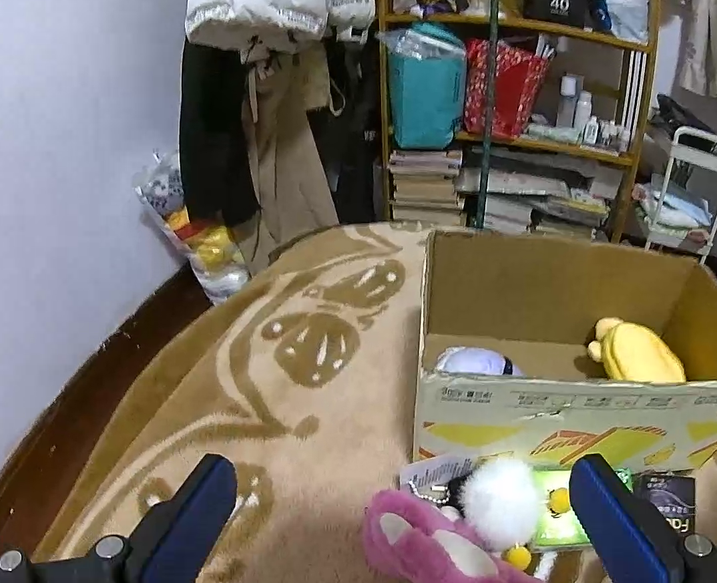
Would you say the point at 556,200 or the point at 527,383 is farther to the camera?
the point at 556,200

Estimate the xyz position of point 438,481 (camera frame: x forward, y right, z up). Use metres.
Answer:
(0.243, 0.051, -0.122)

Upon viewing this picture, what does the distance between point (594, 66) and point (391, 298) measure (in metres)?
1.113

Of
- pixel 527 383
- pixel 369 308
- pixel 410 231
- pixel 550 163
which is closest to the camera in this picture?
pixel 527 383

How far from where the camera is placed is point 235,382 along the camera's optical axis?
0.370m

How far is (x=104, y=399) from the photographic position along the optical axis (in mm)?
963

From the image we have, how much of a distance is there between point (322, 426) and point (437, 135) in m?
0.884

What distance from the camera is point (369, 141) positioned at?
1138 mm

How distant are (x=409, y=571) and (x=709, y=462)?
27.7cm

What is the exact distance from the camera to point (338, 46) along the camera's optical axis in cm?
103.2

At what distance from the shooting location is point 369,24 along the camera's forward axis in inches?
33.00

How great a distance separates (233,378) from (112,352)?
863mm

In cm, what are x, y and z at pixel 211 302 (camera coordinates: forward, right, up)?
(132.7, -49.6, -2.9)

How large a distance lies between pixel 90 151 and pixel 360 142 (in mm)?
748

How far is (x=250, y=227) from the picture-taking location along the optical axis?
1.094m

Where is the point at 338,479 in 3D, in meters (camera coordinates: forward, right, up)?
(0.269, -0.016, -0.131)

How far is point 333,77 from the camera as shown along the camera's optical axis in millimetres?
1062

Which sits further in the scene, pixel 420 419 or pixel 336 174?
pixel 336 174

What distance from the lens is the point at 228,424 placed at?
0.323 meters

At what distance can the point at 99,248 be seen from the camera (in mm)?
935

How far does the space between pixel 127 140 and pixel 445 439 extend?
43.19 inches

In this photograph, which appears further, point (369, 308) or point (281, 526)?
point (369, 308)

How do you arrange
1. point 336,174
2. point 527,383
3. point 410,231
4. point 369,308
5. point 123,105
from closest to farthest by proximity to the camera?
point 527,383 < point 369,308 < point 410,231 < point 123,105 < point 336,174
